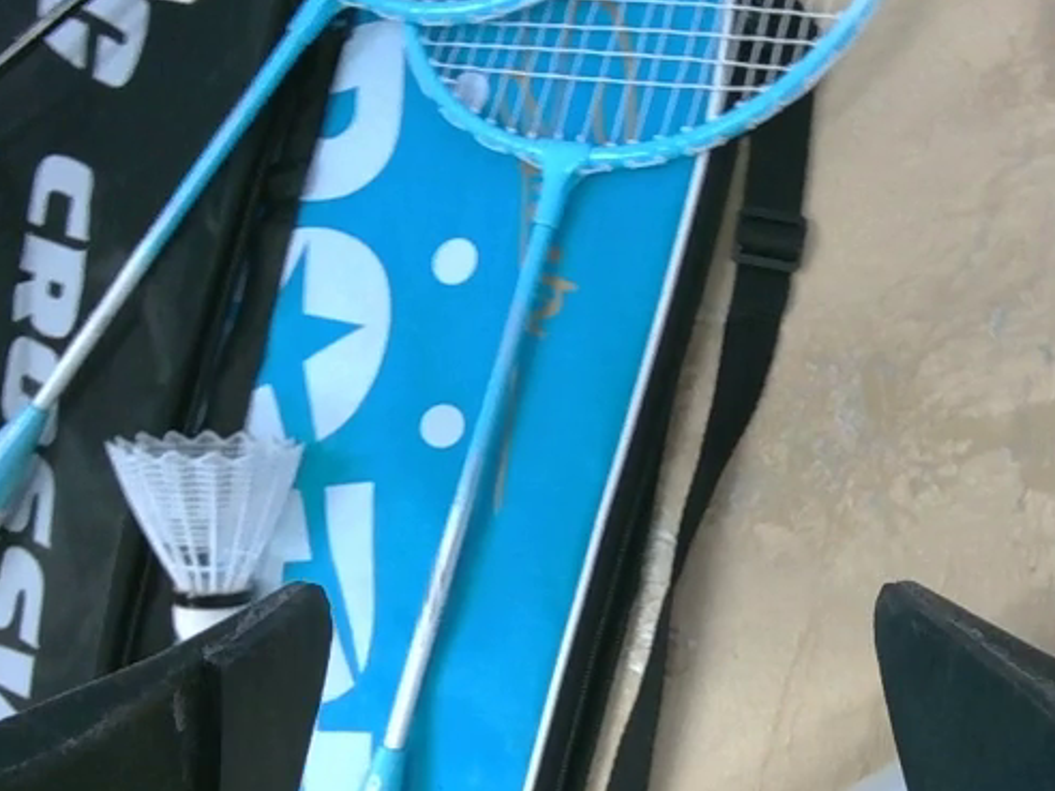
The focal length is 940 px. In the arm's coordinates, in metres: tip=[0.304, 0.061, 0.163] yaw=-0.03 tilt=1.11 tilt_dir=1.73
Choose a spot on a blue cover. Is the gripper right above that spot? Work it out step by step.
Blue cover: at (402, 266)
Going straight down, the gripper lands at: (782, 635)
Gap right in the picture ≈ -0.133 m
Gap up in the picture ≈ 0.138 m
Picture right, in the arm's axes = (cos(yaw), sin(yaw)) = (cos(-0.03), sin(-0.03)) = (1.000, -0.030)
Picture up, in the arm's axes = (-sin(yaw), cos(yaw)) = (0.030, 1.000)
Move = gap right × picture right + gap up × picture up = -0.133 × (1.000, -0.030) + 0.138 × (0.030, 1.000) = (-0.129, 0.142) m
New position = tip + move = (0.304, 0.061) + (-0.129, 0.142) = (0.175, 0.203) m
Length of the move = √((-0.129)² + 0.142²) = 0.192 m
Lined up (within 0.02 m)? 0.192 ≥ 0.02, so no
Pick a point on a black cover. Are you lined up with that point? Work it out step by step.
Black cover: at (103, 110)
Going straight down, the gripper lands at: (782, 635)
Gap right in the picture ≈ -0.287 m
Gap up in the picture ≈ 0.234 m
Picture right, in the arm's axes = (cos(yaw), sin(yaw)) = (cos(-0.03), sin(-0.03)) = (1.000, -0.030)
Picture up, in the arm's axes = (-sin(yaw), cos(yaw)) = (0.030, 1.000)
Move = gap right × picture right + gap up × picture up = -0.287 × (1.000, -0.030) + 0.234 × (0.030, 1.000) = (-0.280, 0.243) m
New position = tip + move = (0.304, 0.061) + (-0.280, 0.243) = (0.024, 0.304) m
Length of the move = √((-0.280)² + 0.243²) = 0.371 m
Lined up (within 0.02 m)? 0.371 ≥ 0.02, so no
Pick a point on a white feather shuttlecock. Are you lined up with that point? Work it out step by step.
White feather shuttlecock: at (204, 485)
Going straight down, the gripper lands at: (782, 635)
Gap right in the picture ≈ -0.177 m
Gap up in the picture ≈ 0.050 m
Picture right, in the arm's axes = (cos(yaw), sin(yaw)) = (cos(-0.03), sin(-0.03)) = (1.000, -0.030)
Picture up, in the arm's axes = (-sin(yaw), cos(yaw)) = (0.030, 1.000)
Move = gap right × picture right + gap up × picture up = -0.177 × (1.000, -0.030) + 0.050 × (0.030, 1.000) = (-0.175, 0.055) m
New position = tip + move = (0.304, 0.061) + (-0.175, 0.055) = (0.129, 0.116) m
Length of the move = √((-0.175)² + 0.055²) = 0.183 m
Lined up (within 0.02 m)? 0.183 ≥ 0.02, so no
